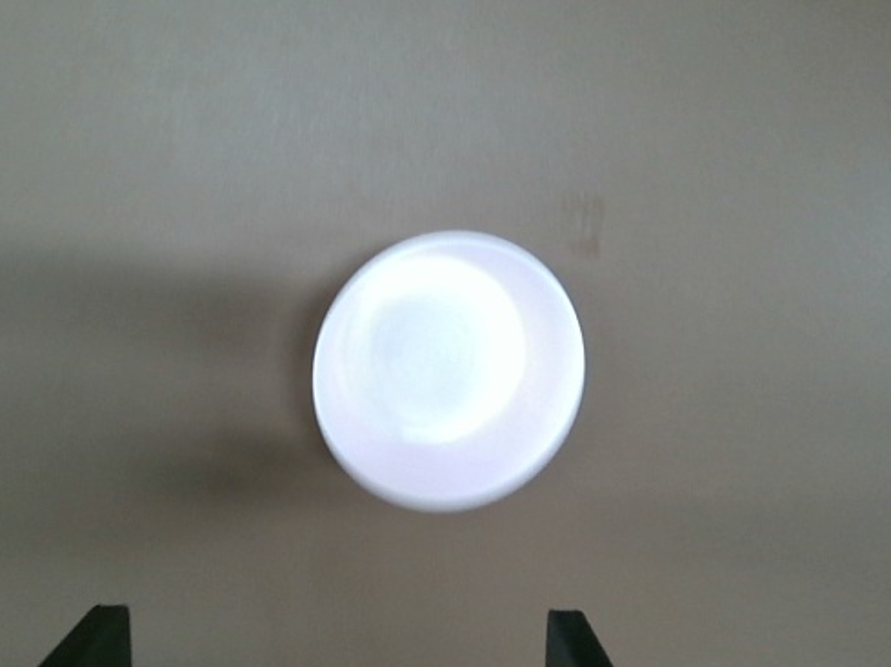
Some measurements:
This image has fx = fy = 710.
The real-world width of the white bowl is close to 0.125 m.
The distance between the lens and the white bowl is 0.336 m.
